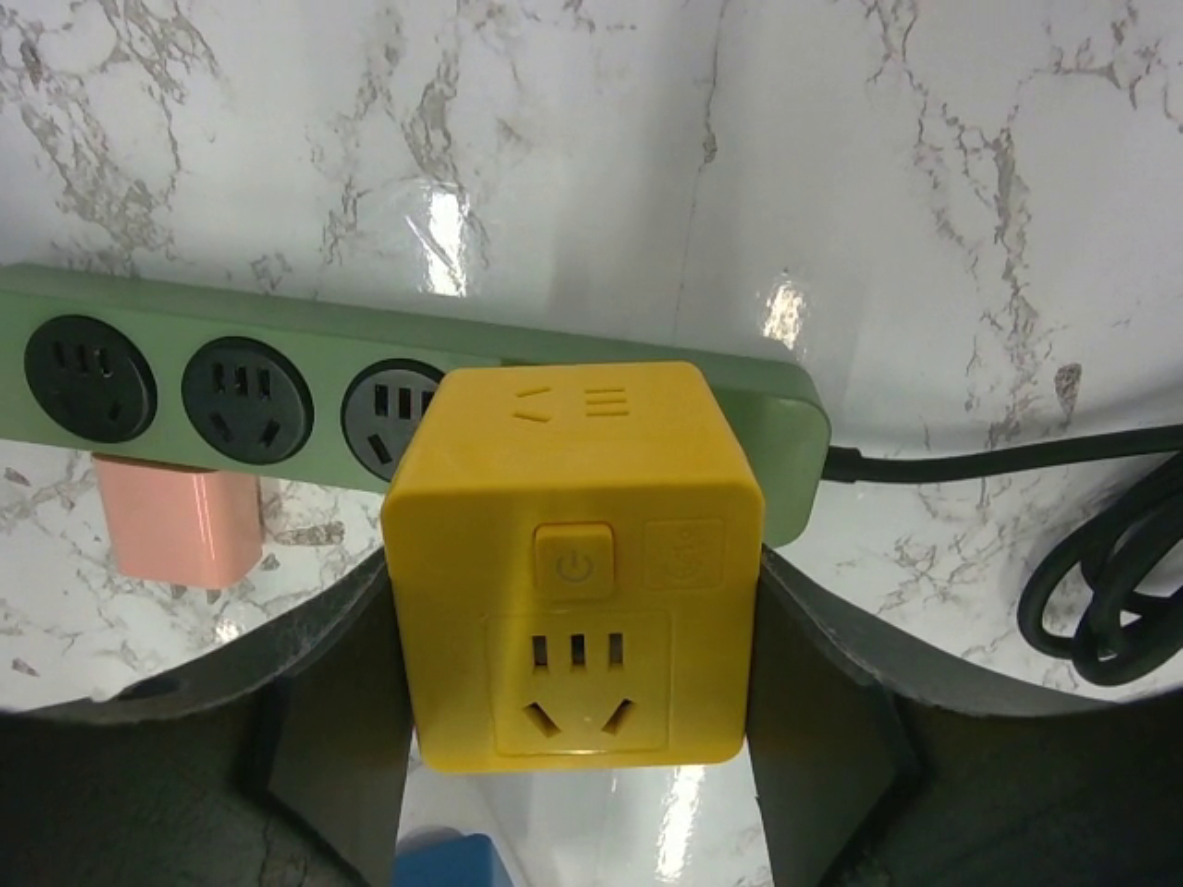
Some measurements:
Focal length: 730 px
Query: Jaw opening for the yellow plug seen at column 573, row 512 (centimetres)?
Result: 5.7 cm
